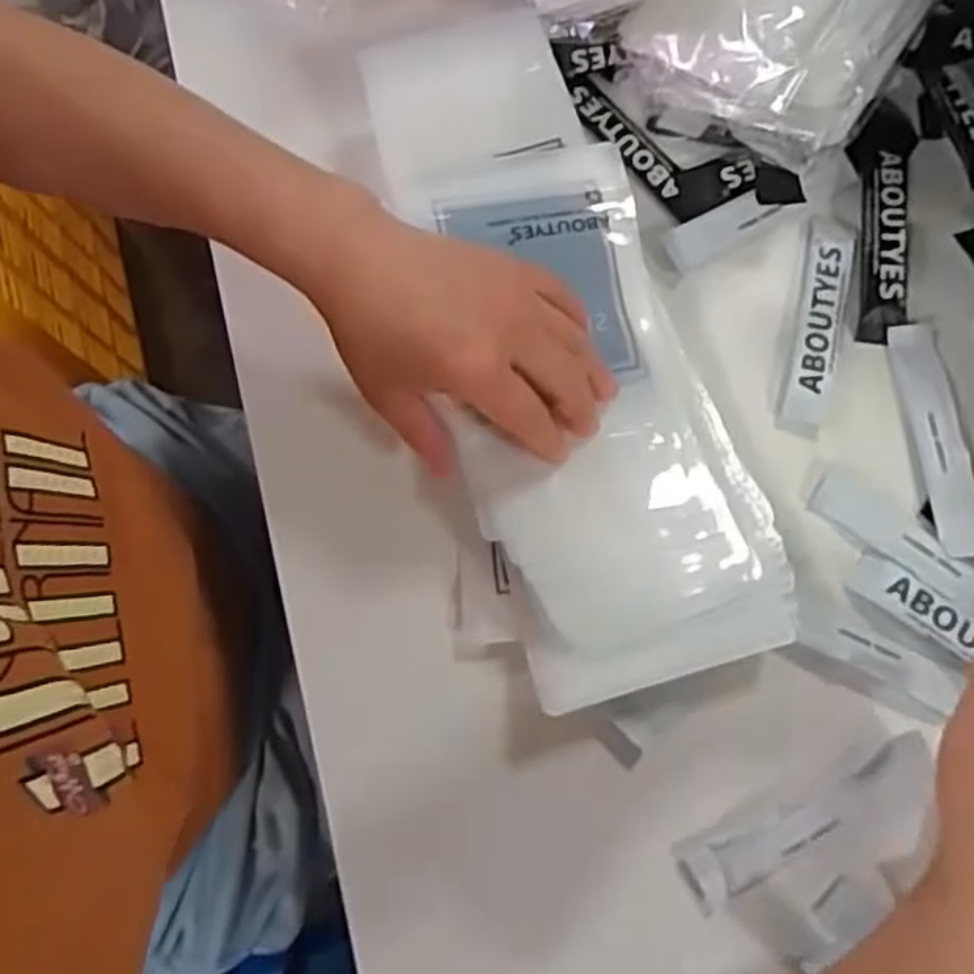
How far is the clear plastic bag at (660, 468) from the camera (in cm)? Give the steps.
Edge pixels: (502, 158), (675, 681)
Real size ≈ 27.3 cm
Apparent size = √((675 - 502)² + (681 - 158)²) = 551 px
Focal length ≈ 880 px
Depth = focal length · real size / apparent size = 880 · 27.3 / 551 = 43.6 cm
